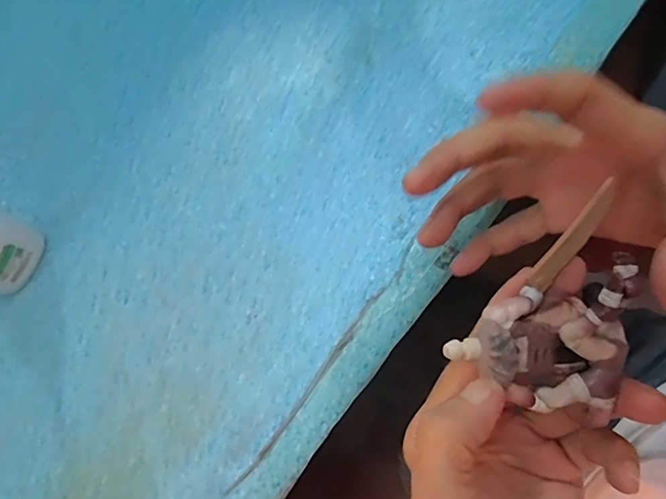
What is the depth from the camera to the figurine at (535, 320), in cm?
17.2
